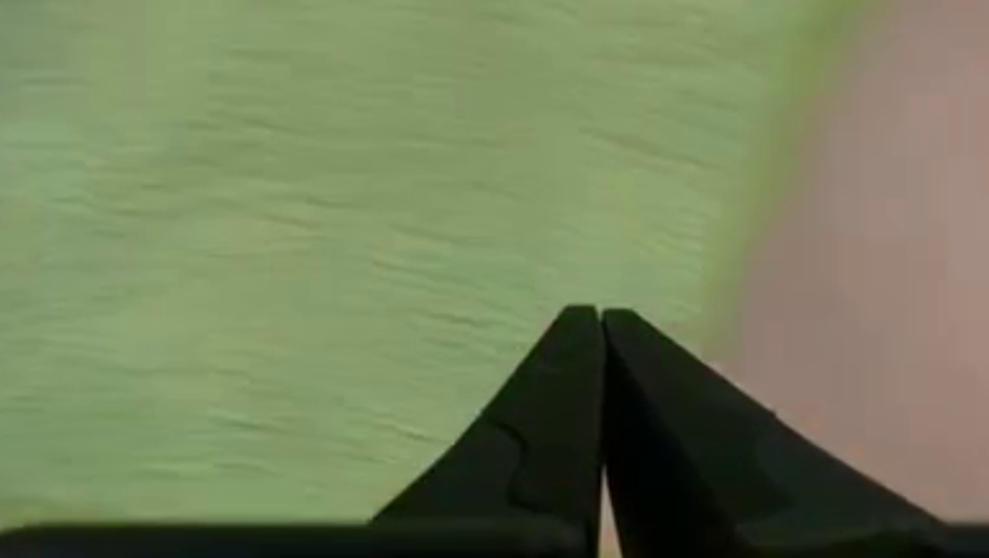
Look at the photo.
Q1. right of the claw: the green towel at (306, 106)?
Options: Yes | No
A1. No

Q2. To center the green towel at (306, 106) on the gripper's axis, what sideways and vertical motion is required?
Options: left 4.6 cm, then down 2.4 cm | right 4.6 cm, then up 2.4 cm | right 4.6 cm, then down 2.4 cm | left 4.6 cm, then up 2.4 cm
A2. left 4.6 cm, then up 2.4 cm

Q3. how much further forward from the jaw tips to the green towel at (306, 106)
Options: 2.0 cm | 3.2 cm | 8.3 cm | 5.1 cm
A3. 3.2 cm

